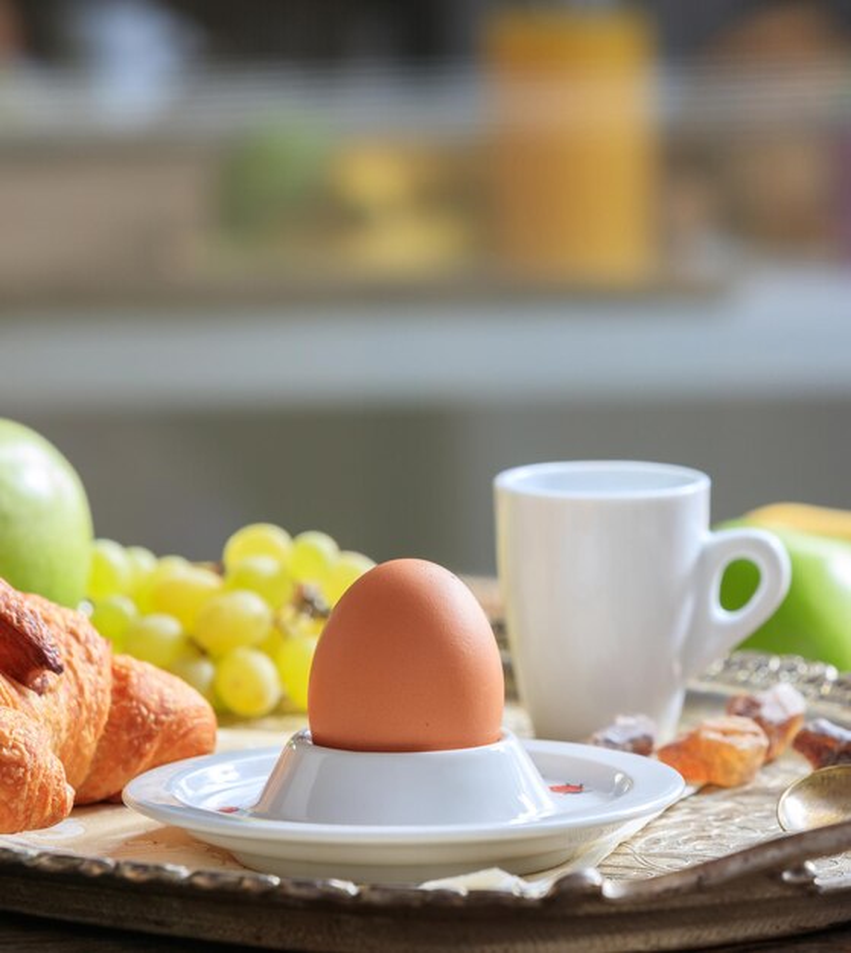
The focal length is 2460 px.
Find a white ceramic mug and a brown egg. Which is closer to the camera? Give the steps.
White ceramic mug: pixel (620, 589), depth ~ 66.6 cm
Brown egg: pixel (407, 666), depth ~ 53.5 cm
Depths: 53.5 < 66.6
Closer: brown egg
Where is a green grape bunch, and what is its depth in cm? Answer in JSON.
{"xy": [227, 614], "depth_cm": 70.4}
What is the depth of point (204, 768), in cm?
56.2
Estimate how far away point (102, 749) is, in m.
0.586
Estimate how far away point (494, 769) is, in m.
0.536
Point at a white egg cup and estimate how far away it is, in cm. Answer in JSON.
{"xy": [404, 786], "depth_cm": 52.9}
